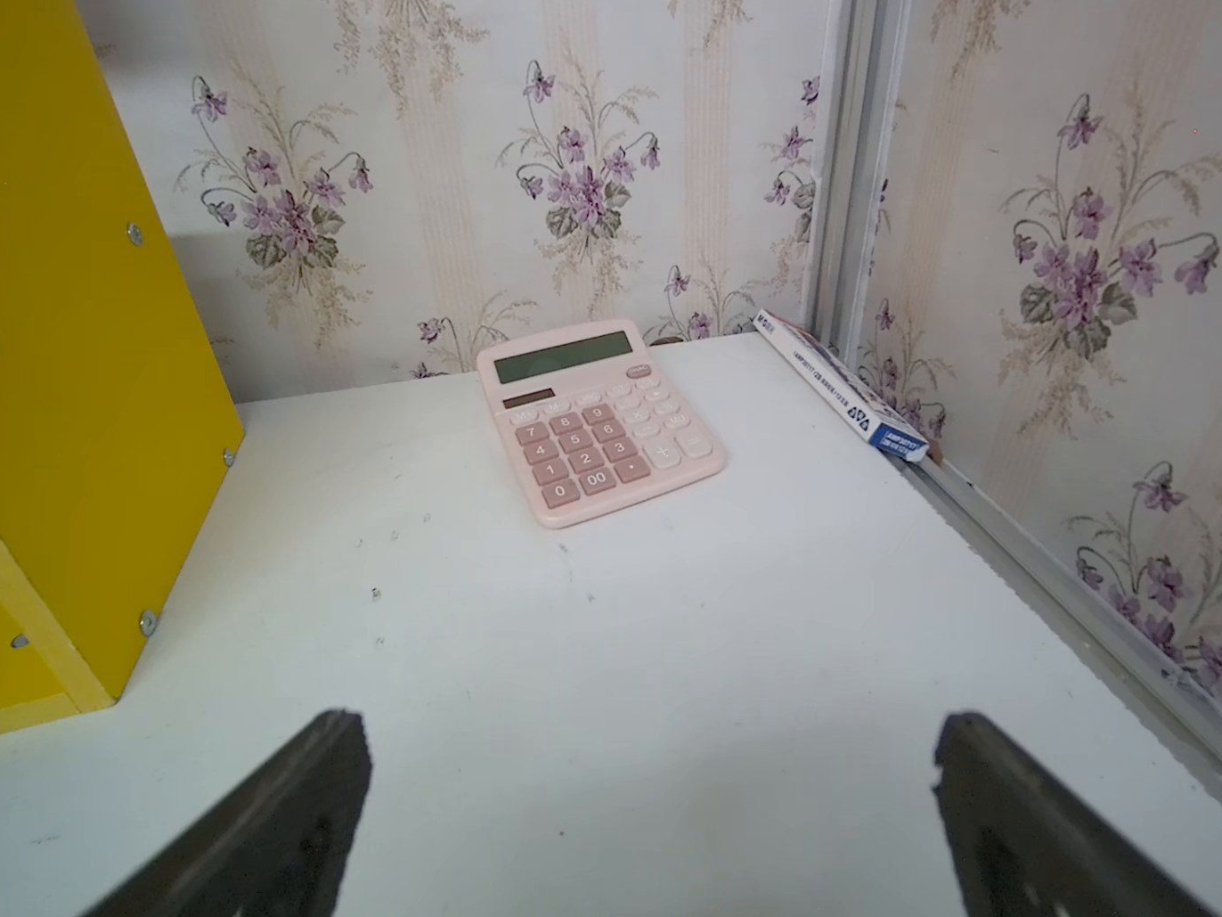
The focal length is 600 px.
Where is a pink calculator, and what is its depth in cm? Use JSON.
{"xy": [606, 439], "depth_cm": 36.1}
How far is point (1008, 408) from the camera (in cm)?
39.7
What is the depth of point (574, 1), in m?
0.422
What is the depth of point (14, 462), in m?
0.210
